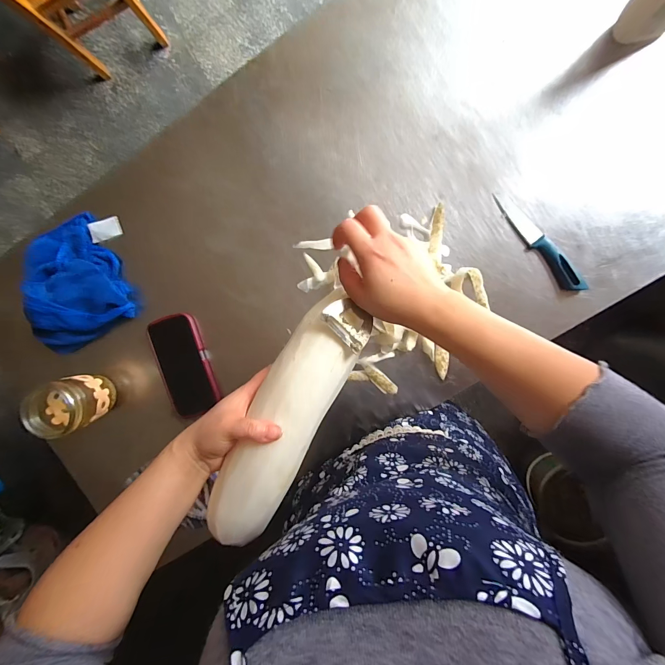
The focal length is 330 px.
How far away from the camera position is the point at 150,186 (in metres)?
0.557

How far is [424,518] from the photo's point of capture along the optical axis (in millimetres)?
204

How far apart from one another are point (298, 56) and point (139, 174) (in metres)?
0.314

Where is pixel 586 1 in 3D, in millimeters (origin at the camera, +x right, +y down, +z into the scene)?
(346, -450, 452)

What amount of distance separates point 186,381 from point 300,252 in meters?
0.282

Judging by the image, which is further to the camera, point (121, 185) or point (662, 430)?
point (121, 185)

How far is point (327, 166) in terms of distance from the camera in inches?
20.18

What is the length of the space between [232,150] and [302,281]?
0.231 metres

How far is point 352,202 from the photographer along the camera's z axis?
1.674 ft

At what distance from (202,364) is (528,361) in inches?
18.38

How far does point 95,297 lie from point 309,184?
0.387 m

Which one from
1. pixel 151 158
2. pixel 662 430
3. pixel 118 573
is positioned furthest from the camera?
pixel 151 158

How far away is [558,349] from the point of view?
0.913ft

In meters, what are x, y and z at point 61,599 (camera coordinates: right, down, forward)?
(-0.218, 0.215, 0.267)

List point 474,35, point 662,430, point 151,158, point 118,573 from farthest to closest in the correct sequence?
point 151,158
point 474,35
point 118,573
point 662,430

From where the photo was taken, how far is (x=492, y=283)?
0.505 m

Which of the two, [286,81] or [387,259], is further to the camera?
[286,81]

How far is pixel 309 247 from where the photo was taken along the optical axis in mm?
519

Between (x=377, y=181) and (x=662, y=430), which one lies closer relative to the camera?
(x=662, y=430)

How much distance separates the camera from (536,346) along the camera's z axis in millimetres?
277

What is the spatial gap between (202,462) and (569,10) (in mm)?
743

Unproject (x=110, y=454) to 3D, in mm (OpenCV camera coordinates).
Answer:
(-401, 220, 600)

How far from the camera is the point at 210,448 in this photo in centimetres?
32.4
